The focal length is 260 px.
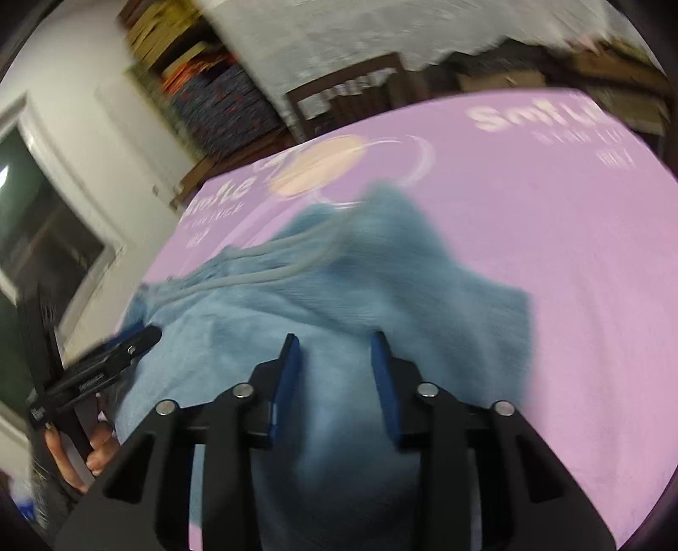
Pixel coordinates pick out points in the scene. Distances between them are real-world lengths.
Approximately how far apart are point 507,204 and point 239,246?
0.301 m

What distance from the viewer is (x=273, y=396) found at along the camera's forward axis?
7.2 cm

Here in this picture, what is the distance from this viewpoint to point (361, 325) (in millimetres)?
130

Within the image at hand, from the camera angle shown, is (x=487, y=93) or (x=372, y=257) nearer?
(x=372, y=257)

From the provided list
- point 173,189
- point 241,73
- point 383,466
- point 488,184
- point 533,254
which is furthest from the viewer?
point 173,189

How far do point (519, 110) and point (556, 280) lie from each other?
299mm

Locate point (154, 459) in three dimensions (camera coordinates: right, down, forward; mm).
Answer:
(-43, 43, 39)

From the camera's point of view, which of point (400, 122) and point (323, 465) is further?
point (400, 122)

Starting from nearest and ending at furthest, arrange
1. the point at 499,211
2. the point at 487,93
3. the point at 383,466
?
the point at 383,466 → the point at 499,211 → the point at 487,93

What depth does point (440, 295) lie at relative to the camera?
0.126m

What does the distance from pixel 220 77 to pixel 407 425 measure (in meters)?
1.415

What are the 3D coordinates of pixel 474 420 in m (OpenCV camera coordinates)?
(0.042, 0.043, 0.061)

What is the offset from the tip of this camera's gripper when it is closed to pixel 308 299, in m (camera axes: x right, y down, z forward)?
(-0.017, -0.024, 0.023)

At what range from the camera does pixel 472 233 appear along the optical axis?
0.177 meters

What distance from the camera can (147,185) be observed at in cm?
101.0

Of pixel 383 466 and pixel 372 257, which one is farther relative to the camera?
pixel 372 257

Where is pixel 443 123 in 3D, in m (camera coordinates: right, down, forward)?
(0.150, -0.215, 0.296)

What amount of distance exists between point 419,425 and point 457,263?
0.132 meters

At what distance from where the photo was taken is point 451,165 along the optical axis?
0.237m

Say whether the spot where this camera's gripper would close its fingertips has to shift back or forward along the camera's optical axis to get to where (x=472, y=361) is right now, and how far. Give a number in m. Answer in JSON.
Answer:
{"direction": "back", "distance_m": 0.031}

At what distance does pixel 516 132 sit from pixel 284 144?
3.369 ft

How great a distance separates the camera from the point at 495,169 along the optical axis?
0.677ft

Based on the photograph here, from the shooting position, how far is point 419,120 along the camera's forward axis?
324 millimetres

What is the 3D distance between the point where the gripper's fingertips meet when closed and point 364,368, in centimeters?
2.0

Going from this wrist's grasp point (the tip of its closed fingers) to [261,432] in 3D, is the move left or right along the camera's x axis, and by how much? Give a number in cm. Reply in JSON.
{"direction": "left", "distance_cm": 2.1}

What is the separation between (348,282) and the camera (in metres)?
0.151

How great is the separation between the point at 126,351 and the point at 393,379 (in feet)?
0.665
